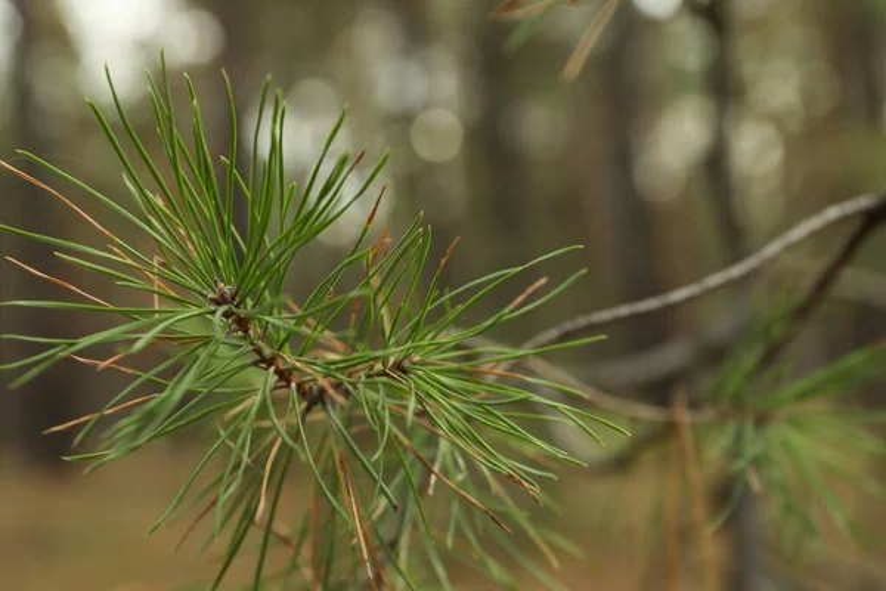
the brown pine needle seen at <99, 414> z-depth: 25.1 cm
